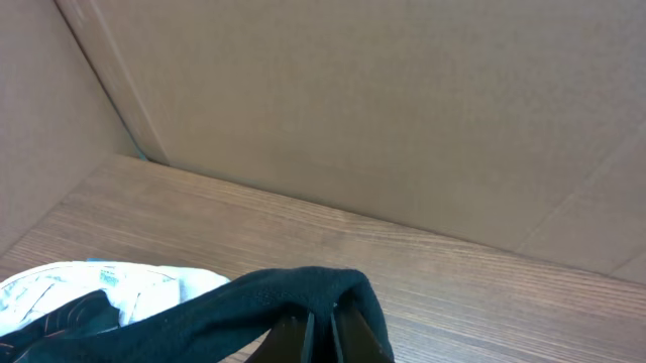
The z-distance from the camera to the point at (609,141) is 36.0 cm.
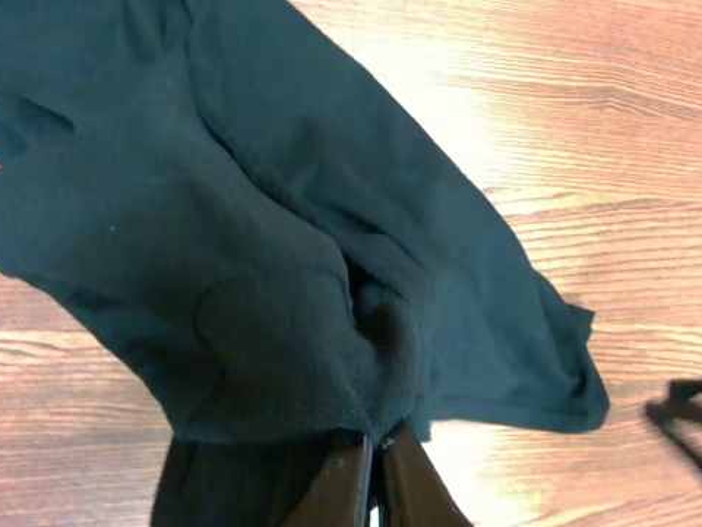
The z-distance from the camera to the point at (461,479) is 39.0 cm.
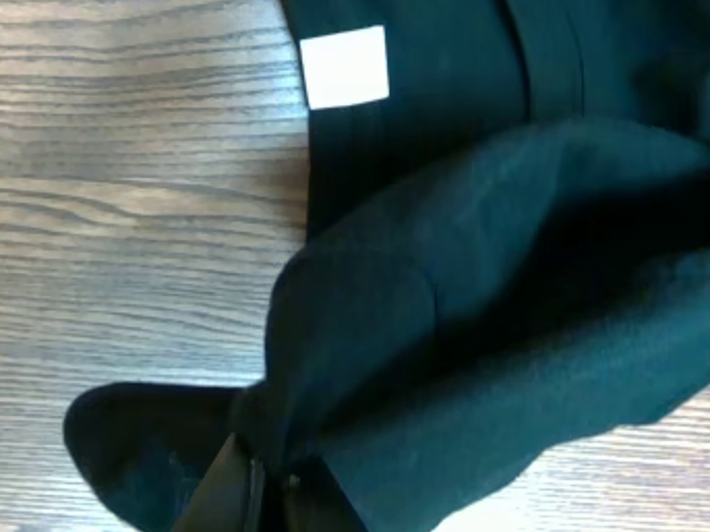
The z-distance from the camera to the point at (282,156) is 26.3 cm.
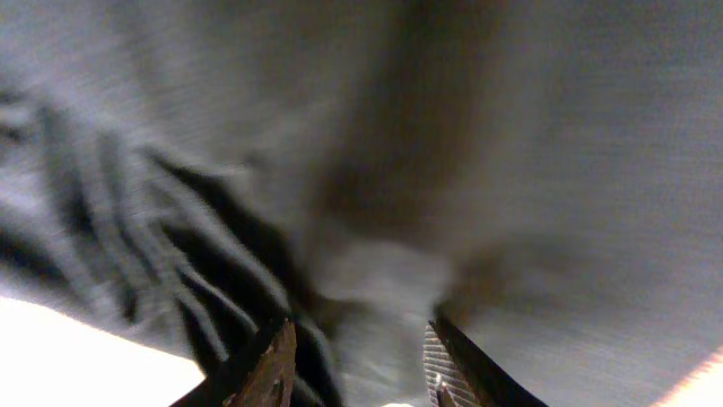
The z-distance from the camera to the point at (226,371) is 6.3 cm.
